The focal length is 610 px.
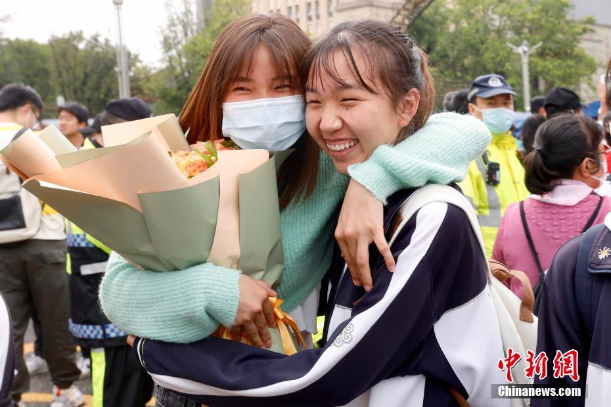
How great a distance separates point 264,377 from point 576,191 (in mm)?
2332

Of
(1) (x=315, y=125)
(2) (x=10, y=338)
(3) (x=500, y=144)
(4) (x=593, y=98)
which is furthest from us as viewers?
(4) (x=593, y=98)

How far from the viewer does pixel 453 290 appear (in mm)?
1646

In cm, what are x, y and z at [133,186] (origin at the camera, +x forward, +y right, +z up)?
(166, -47, 5)

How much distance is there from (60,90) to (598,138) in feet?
126

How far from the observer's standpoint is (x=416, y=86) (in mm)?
1853

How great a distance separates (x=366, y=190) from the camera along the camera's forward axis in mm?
1717

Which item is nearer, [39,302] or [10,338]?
[10,338]

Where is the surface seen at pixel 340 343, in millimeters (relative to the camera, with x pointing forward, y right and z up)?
(1568, 90, -361)

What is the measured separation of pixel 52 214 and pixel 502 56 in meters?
36.5

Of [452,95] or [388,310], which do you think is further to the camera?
[452,95]

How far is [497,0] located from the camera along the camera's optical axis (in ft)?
133

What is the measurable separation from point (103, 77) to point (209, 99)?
1486 inches

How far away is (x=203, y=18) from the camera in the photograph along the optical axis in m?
38.7

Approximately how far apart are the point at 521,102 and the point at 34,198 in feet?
122

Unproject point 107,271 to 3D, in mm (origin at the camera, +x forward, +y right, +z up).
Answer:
(1945, -632, -217)

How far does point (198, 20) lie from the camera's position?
126ft

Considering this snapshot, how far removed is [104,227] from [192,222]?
0.26 metres

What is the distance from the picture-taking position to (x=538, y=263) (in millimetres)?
3289

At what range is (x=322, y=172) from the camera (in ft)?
6.91

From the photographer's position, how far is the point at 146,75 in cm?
3572

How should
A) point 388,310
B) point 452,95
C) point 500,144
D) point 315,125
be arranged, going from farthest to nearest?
1. point 452,95
2. point 500,144
3. point 315,125
4. point 388,310
